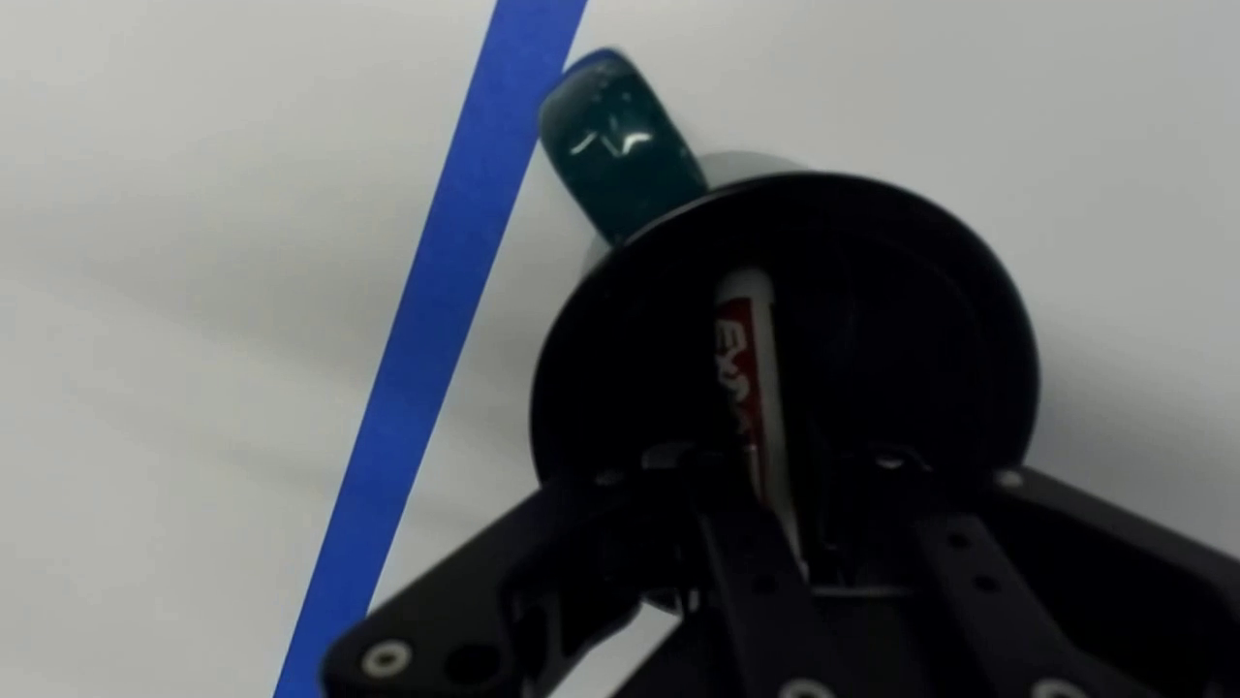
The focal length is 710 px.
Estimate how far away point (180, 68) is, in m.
0.205
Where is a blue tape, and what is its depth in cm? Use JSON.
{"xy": [425, 350], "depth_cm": 23.6}
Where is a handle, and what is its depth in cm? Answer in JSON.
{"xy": [625, 145], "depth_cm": 14.2}
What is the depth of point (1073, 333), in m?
0.233
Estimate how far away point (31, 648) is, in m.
0.279
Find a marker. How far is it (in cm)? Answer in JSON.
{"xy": [746, 378], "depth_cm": 16.0}
